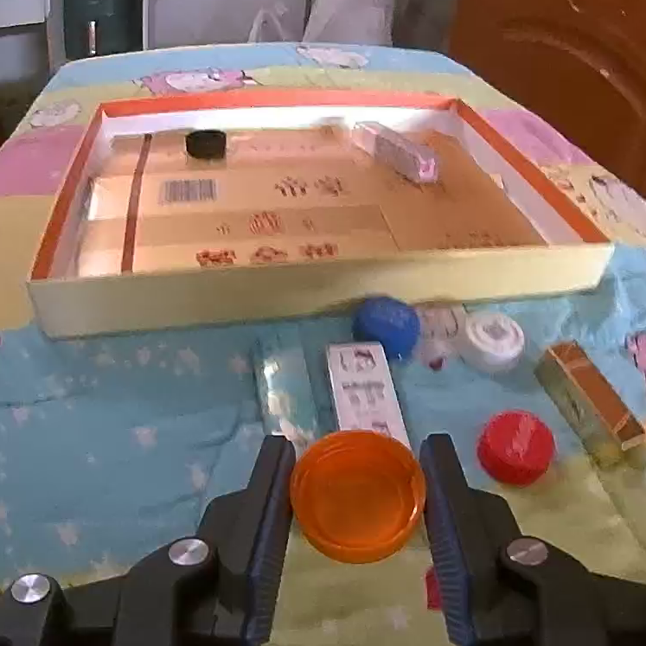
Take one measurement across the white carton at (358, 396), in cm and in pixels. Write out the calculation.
Physical size: about 2.6 cm
Opposite edges: (332, 402), (395, 390)
Apparent size = sqrt((395 - 332)^2 + (402 - 390)^2) = 64 px
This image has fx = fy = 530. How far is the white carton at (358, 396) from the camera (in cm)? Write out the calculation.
Depth = focal length * physical size / apparent size = 530 * 2.6 / 64 = 21.5 cm
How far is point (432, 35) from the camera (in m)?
1.549
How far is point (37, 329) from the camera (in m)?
0.216
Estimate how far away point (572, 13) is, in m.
0.745
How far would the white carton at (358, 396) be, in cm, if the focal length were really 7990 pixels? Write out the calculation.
Depth = focal length * physical size / apparent size = 7990 * 2.6 / 64 = 324.6 cm
